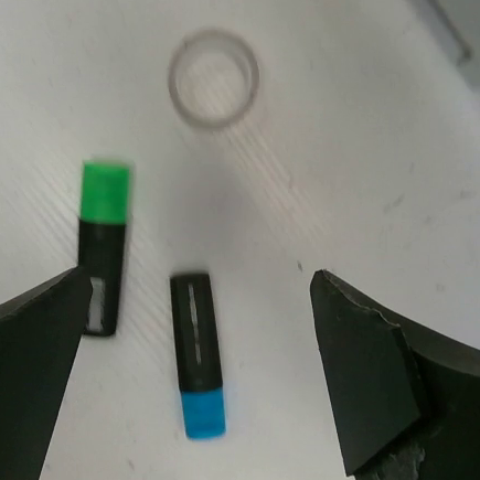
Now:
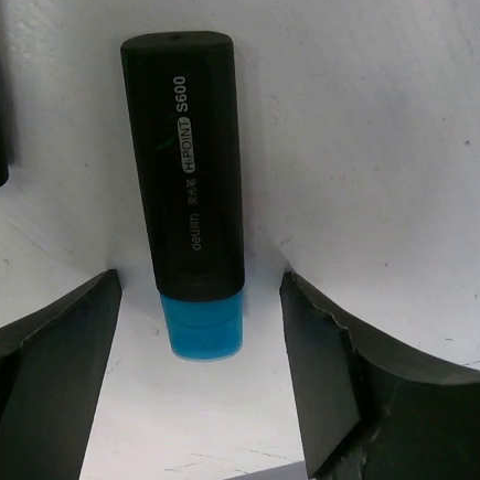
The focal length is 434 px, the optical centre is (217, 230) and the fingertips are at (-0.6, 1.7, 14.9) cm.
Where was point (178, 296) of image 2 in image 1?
[190, 389]
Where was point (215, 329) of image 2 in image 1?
[210, 412]
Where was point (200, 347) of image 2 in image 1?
[203, 427]
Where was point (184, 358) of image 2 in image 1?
[195, 440]
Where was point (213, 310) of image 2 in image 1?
[208, 398]
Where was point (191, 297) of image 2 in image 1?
[196, 389]
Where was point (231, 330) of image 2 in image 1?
[219, 414]
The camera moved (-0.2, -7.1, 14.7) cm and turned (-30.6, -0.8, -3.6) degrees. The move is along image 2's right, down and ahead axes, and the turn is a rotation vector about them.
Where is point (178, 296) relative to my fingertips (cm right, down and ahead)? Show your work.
Same point in image 1: (190, 389)
Lens distortion: small
With the camera's turn undone = (190, 389) rotated by (30.6, 0.8, 3.6) degrees = (195, 148)
Disparity in y = 148 - 296 = -148 px
Pixels from centre = 148 - 230 = -82 px
Depth = (focal length * move down - pixels from centre * move ahead) / disparity = (434 * (-7.1) - (-82) * 14.7) / (-148) = (-3081.4 - (-1205.4)) / (-148) = -1876 / (-148) = 12.7 cm
Right of the camera = (x - centre x) * depth / focal length = (178 - 217) * 12.7 / 434 = -1.1 cm
Down from the camera = (y - centre y) * depth / focal length = (296 - 230) * 12.7 / 434 = 1.9 cm
From the fingertips = (right, down, depth) - fingertips = (-1.1, 1.9, 12.7) - (-0.6, 1.7, 14.9) = (-0.5, 0.2, -2.2) cm
Is that point where the fingertips would close? maybe
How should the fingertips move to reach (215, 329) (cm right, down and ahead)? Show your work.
Same point in image 1: (210, 412)
Lens distortion: small
With the camera's turn undone = (210, 412) rotated by (30.6, 0.8, 3.6) degrees = (213, 170)
Disparity in y = 170 - 329 = -159 px
Pixels from centre = 170 - 230 = -60 px
Depth = (focal length * move down - pixels from centre * move ahead) / disparity = (434 * (-7.1) - (-60) * 14.7) / (-159) = (-3081.4 - (-882)) / (-159) = -2199.4 / (-159) = 13.8 cm
Right of the camera = (x - centre x) * depth / focal length = (215 - 217) * 13.8 / 434 = -0.1 cm
Down from the camera = (y - centre y) * depth / focal length = (329 - 230) * 13.8 / 434 = 3.1 cm
From the fingertips = (right, down, depth) - fingertips = (-0.1, 3.1, 13.8) - (-0.6, 1.7, 14.9) = (0.5, 1.4, -1.1) cm
Is that point where the fingertips would close? yes
